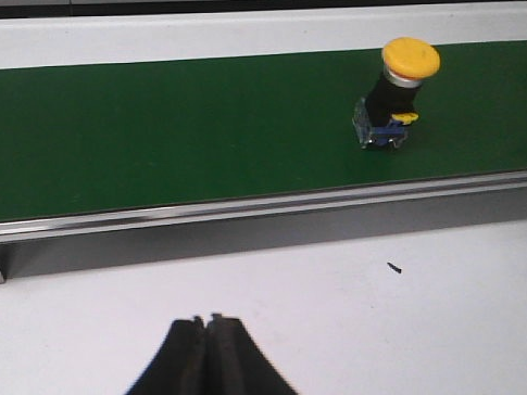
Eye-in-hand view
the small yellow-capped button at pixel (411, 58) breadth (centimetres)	3.6
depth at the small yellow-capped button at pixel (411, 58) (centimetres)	35.0
